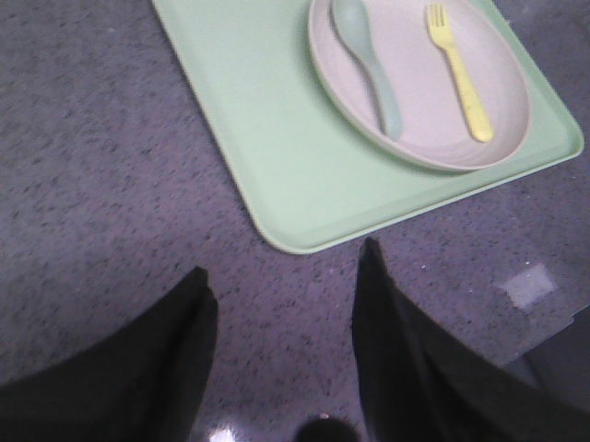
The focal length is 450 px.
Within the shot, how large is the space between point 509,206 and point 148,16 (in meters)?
0.34

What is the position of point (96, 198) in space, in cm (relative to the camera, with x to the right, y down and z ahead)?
(-12.6, -0.1, 28.6)

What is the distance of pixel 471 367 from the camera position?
3.00 inches

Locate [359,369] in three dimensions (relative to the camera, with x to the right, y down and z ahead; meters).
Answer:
(0.016, 0.043, 0.115)

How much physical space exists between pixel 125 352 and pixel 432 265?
303 millimetres

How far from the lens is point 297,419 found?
0.890 feet

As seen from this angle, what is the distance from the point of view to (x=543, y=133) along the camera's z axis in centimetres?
45.8

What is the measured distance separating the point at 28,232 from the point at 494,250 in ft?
1.11

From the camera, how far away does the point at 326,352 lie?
29.4cm

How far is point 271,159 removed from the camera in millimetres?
338

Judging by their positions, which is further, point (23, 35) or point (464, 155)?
point (464, 155)

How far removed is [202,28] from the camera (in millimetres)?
367

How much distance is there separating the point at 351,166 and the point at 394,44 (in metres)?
0.15

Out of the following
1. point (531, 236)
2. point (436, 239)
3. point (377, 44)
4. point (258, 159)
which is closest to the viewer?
point (258, 159)

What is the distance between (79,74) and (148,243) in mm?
133

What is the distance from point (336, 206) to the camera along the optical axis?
34.0cm

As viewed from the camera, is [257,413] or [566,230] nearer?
[257,413]

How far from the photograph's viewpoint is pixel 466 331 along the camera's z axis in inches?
13.18

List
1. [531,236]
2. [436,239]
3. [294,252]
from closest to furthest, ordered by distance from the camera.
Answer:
[294,252], [436,239], [531,236]

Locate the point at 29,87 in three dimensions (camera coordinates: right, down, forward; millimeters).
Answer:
(-176, -75, 301)

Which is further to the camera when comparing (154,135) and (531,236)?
(531,236)

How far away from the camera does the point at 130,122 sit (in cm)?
31.5

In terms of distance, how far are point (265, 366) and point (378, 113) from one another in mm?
228
